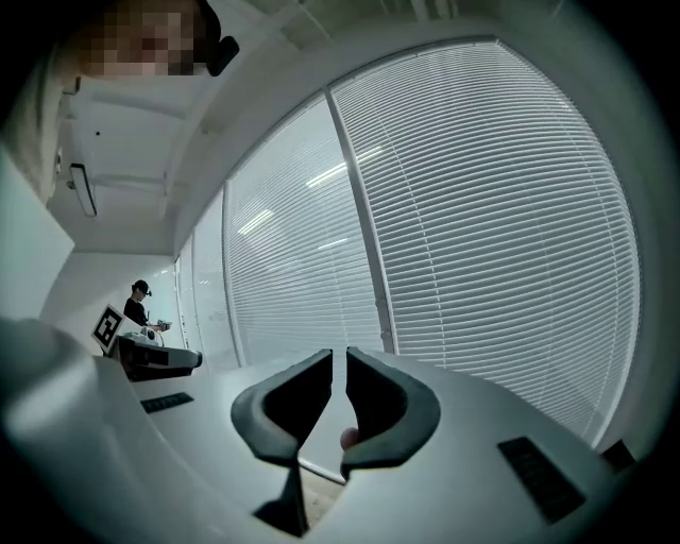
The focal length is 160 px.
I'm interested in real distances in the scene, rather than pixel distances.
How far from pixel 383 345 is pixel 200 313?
202.3 cm

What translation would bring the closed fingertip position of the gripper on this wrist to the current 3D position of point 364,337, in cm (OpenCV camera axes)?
(10.3, 19.2, 44.0)

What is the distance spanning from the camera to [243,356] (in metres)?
0.969

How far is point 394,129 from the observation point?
488 millimetres

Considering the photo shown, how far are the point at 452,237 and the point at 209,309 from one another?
6.142ft

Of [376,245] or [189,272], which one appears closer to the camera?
[376,245]

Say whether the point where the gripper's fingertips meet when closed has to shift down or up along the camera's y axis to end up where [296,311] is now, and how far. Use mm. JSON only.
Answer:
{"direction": "down", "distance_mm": 142}

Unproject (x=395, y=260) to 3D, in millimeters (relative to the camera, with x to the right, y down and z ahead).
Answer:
(186, -28, 501)

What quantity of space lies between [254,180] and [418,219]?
1.029 meters

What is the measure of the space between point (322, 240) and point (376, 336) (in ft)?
1.379

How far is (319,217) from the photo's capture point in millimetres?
653

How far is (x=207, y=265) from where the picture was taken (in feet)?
4.267

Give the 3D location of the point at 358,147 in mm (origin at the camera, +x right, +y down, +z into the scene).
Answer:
(84, -508, 567)

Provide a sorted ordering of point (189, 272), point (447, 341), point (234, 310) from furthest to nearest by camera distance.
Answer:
point (189, 272) → point (234, 310) → point (447, 341)

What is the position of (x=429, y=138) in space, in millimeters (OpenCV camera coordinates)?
(323, -464, 426)

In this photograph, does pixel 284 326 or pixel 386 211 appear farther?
pixel 284 326

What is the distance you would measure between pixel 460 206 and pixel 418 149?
0.842 feet

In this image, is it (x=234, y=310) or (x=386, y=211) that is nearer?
(x=386, y=211)

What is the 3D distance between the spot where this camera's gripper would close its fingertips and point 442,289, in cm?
45.2

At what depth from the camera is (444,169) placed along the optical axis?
41.3 centimetres

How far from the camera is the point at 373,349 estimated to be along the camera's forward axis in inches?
20.86

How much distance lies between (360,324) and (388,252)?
0.274 m

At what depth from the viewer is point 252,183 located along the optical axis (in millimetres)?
930

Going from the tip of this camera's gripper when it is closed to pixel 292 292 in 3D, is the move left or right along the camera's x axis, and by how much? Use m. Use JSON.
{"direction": "left", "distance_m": 0.205}

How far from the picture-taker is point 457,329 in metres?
0.397

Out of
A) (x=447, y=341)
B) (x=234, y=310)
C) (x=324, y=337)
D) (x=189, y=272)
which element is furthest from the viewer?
(x=189, y=272)

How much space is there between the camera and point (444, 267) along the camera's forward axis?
0.426 metres
